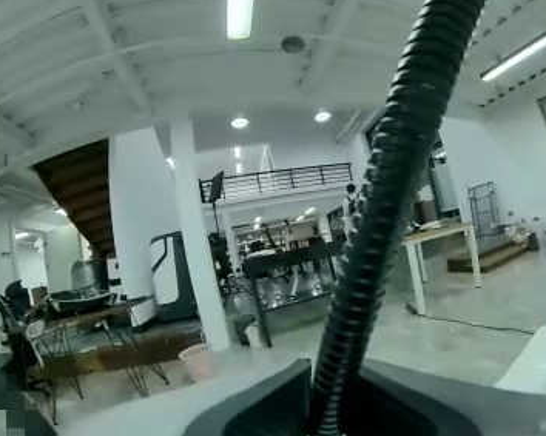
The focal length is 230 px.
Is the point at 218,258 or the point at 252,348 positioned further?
the point at 218,258

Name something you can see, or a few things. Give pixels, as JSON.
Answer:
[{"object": "ribbed hose", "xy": [392, 168]}]

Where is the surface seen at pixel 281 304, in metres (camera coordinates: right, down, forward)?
(0.065, 0.822, 2.129)

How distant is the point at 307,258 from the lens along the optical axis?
2112 mm

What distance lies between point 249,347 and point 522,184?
5.188 metres

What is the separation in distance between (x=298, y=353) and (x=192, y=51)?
9.490 feet

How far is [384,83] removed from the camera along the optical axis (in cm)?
287.6

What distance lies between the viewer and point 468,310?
4.802 ft

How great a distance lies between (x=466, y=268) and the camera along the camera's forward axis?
248.9 cm

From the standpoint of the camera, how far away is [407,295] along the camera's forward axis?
2390 millimetres

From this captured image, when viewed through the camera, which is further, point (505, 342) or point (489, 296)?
point (489, 296)

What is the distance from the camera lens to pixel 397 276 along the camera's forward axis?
269.9cm

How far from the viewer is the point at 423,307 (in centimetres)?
173.9

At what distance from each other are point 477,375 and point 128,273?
10.234 feet

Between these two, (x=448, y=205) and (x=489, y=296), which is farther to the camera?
(x=448, y=205)

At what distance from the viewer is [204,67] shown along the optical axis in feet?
7.454

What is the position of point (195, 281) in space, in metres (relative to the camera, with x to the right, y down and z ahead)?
(-0.781, 0.606, 2.243)

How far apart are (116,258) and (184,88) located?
228.8cm
